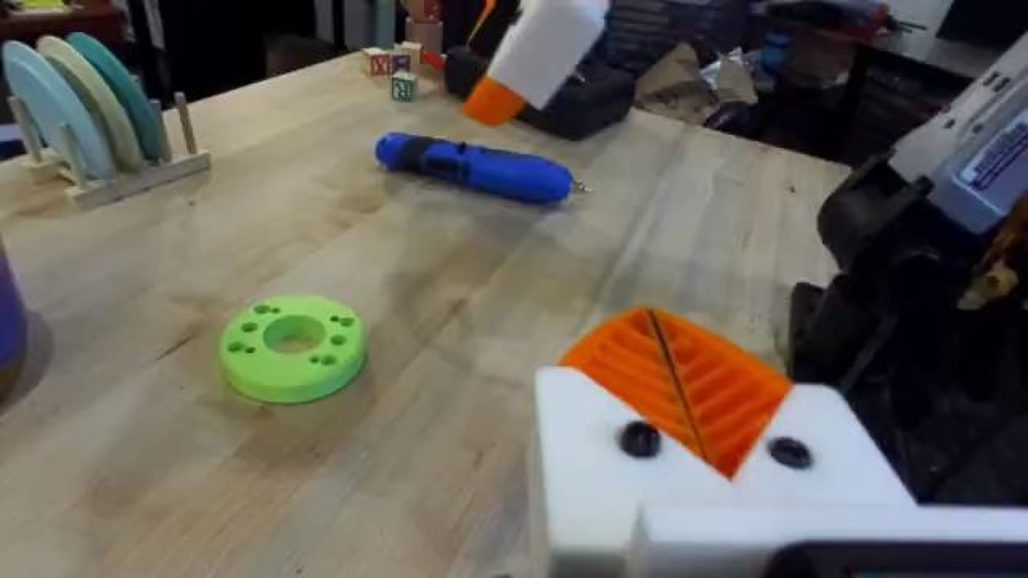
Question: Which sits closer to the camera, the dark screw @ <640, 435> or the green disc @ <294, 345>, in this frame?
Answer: The dark screw, by the look of it.

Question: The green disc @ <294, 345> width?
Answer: Something like 8.7cm.

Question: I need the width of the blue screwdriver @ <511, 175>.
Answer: Roughly 4.2cm.

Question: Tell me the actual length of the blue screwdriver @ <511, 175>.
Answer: Estimated 23.2cm.

